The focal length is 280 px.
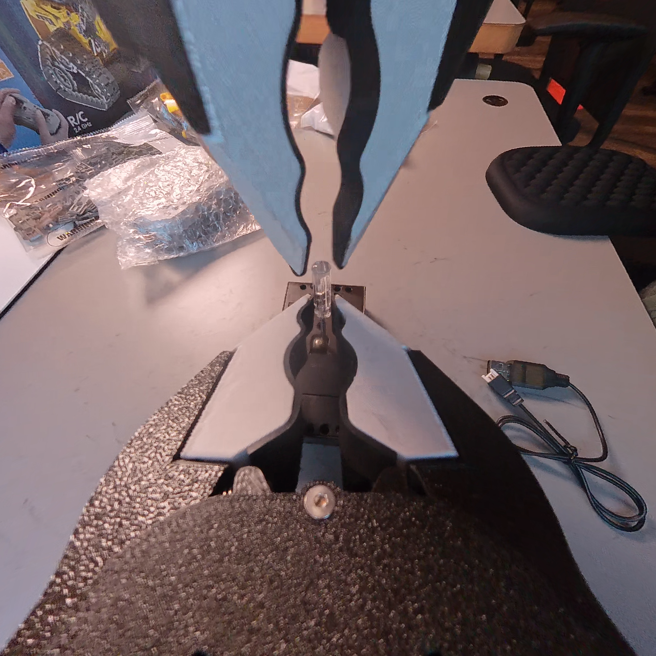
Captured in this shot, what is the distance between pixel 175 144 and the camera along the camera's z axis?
0.311 meters

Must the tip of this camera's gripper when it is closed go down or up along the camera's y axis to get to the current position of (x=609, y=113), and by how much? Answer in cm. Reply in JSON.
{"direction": "up", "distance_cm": 60.3}

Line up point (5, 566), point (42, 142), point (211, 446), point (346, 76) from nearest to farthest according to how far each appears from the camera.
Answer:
point (211, 446)
point (346, 76)
point (5, 566)
point (42, 142)

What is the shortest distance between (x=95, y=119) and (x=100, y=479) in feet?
1.471

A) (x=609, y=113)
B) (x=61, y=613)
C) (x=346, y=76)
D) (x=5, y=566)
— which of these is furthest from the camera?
(x=609, y=113)

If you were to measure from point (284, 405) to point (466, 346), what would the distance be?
0.166m

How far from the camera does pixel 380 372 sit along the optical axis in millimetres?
88

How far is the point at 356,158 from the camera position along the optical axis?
8.6 centimetres

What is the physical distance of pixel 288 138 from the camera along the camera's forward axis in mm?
76

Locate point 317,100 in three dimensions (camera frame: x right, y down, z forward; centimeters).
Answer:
(-1.4, -32.4, 39.2)

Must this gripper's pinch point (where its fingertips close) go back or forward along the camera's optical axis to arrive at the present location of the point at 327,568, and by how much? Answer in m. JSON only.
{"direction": "back", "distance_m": 0.109}

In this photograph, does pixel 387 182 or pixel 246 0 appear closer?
pixel 246 0

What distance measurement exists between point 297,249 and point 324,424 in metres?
0.093

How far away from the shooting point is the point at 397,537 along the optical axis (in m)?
0.047

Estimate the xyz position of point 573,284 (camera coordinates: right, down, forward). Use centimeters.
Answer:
(20.3, -3.6, 22.7)

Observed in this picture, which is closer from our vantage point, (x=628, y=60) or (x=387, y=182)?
(x=387, y=182)

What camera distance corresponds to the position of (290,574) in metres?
0.043

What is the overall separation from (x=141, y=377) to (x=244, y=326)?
0.075 metres

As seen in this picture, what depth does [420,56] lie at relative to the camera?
0.233ft

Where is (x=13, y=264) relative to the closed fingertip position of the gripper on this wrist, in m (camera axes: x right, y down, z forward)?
(-0.268, -0.039, 0.082)

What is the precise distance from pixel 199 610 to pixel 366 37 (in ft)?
0.389

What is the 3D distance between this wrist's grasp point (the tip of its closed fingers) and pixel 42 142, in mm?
434

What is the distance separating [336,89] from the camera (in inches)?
3.90

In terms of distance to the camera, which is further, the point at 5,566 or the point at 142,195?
the point at 142,195

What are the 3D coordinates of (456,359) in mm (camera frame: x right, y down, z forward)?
(90, 22, 193)

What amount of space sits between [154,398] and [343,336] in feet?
0.480

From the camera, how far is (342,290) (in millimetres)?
192
